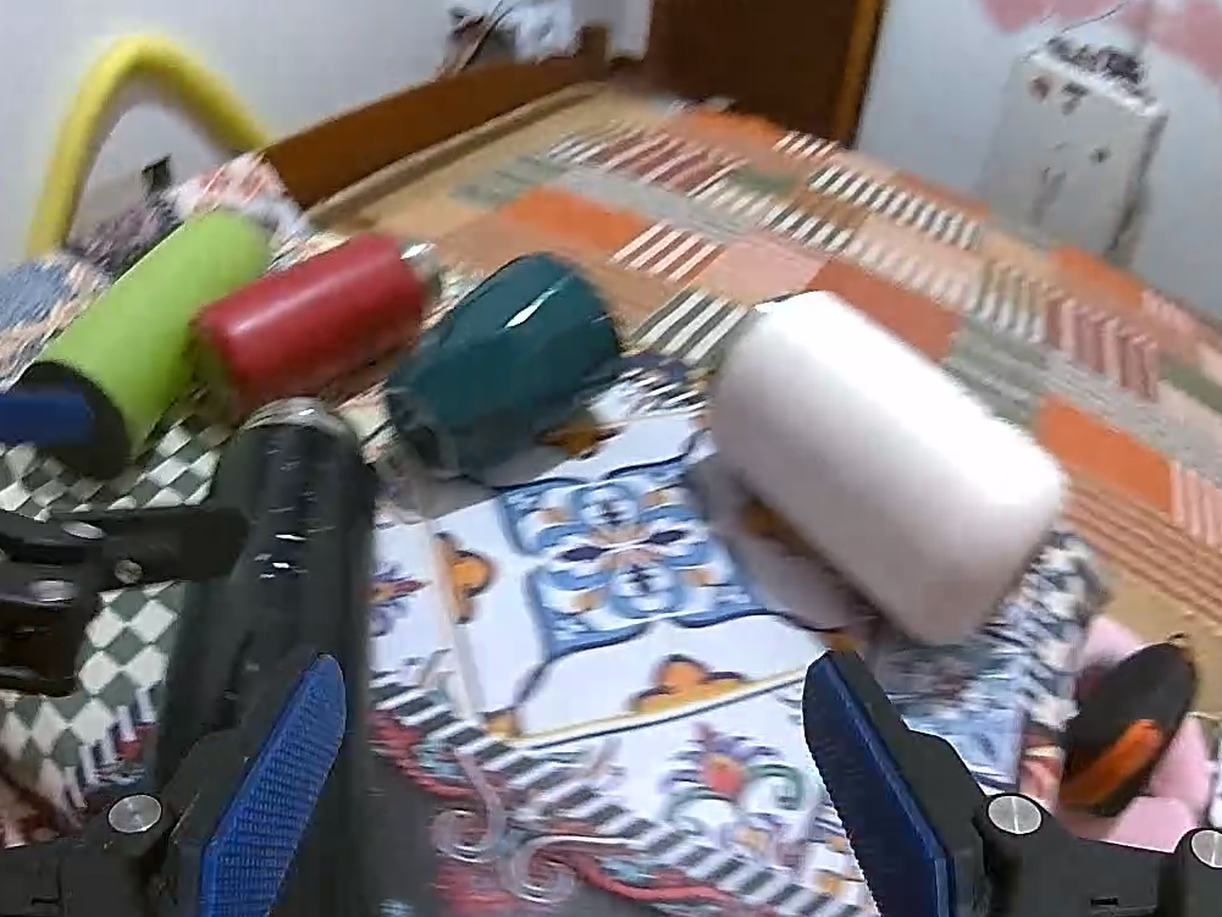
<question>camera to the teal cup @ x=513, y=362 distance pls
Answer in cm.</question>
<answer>I'd estimate 28.7 centimetres.</answer>
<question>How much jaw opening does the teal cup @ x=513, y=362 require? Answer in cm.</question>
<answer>Somewhere near 6.3 centimetres.</answer>
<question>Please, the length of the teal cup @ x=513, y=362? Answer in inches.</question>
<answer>Approximately 3.9 inches.</answer>
